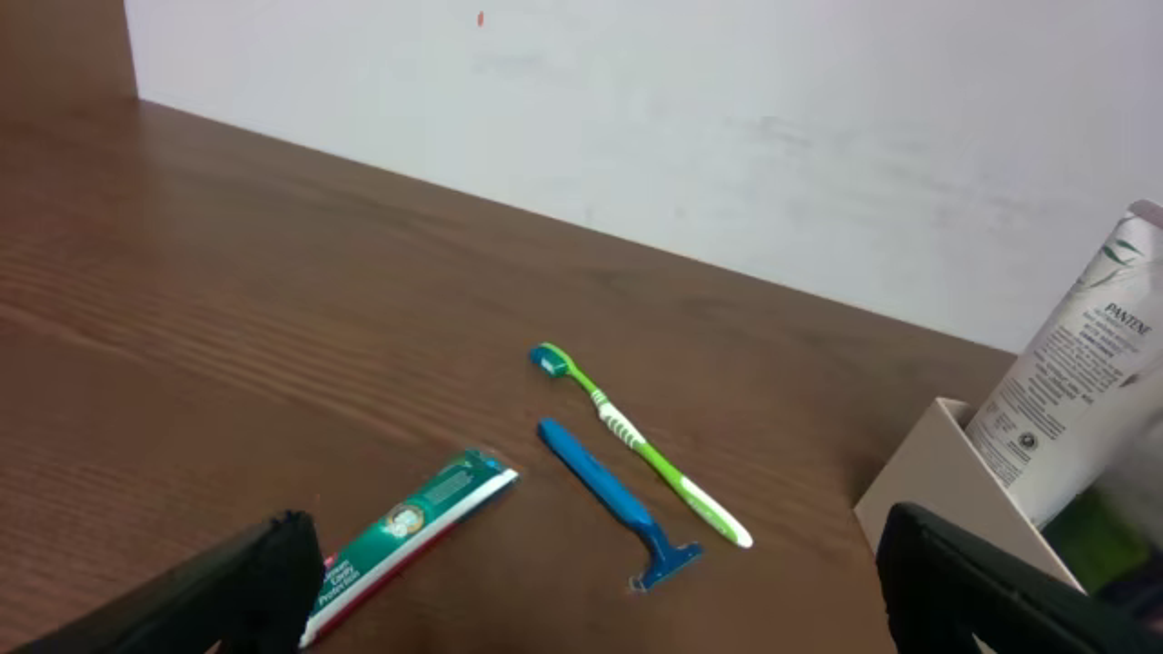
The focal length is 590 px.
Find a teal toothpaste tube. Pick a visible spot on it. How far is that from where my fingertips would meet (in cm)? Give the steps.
Where the fingertips would meet: at (580, 537), depth ≈ 9.5 cm
Teal toothpaste tube: at (475, 478), depth ≈ 29.4 cm
Ahead = object depth − fingertip depth = 29.4 − 9.5 = 19.9 cm
Right of the fingertips ≈ -5.5 cm
Down from the fingertips ≈ 4.1 cm
Straight-line distance = √(ahead² + right² + down²) = √(19.9² + (-5.5)² + 4.1²) = 21.0 cm
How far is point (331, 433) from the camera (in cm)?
31.2
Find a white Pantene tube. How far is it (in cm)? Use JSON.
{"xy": [1076, 400], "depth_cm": 25.0}
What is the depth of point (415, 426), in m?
0.330
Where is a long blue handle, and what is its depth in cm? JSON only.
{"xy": [564, 444], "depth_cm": 33.1}
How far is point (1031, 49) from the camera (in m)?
0.475
